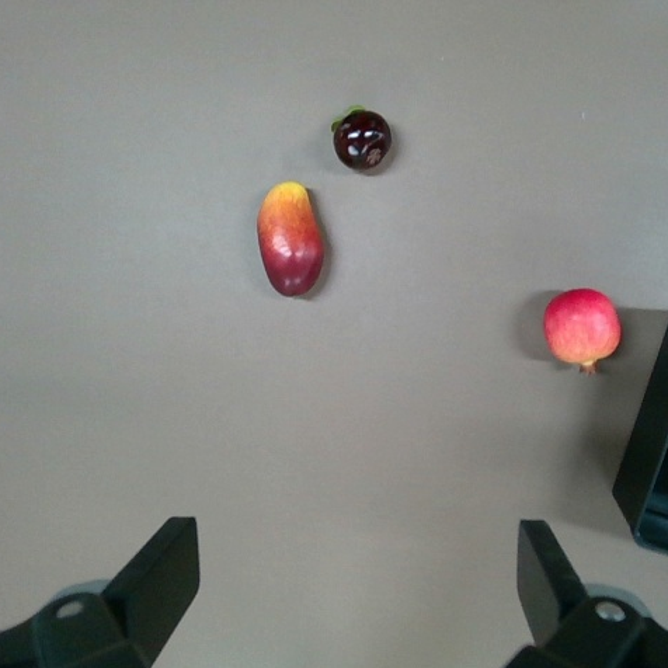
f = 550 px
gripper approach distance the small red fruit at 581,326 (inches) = 14.6
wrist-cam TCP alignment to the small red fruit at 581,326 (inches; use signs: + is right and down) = [+7.7, -1.8]
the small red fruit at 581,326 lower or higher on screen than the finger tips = higher
